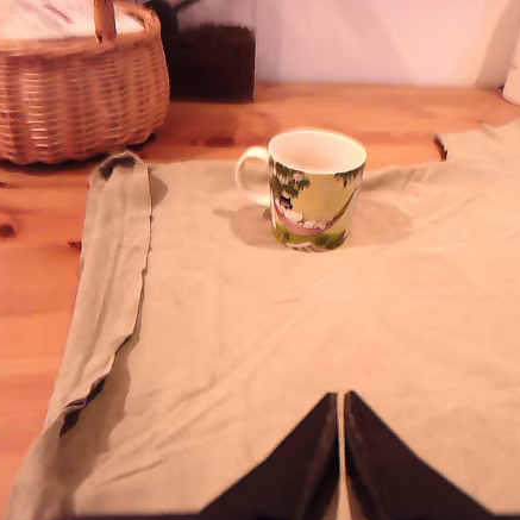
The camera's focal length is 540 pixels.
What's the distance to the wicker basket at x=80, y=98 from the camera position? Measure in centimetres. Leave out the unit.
50.0
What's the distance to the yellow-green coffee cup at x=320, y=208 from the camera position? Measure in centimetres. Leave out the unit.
43.9
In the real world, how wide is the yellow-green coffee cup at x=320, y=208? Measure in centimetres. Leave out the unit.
10.6
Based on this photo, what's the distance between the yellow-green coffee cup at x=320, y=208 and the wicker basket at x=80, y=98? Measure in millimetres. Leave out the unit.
256
